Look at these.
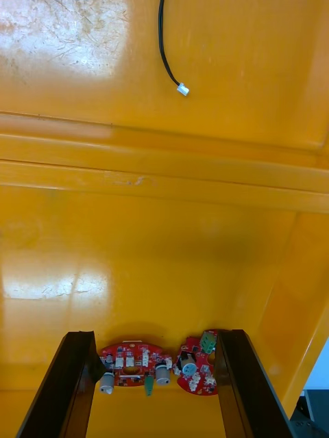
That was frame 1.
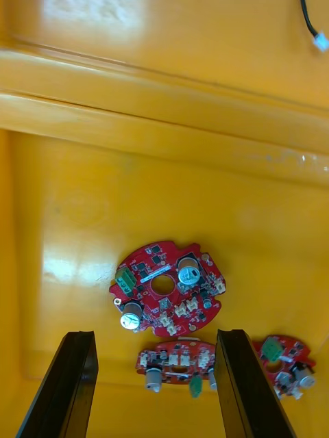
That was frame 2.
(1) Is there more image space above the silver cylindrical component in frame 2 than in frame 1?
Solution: no
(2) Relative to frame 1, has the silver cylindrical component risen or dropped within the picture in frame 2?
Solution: risen
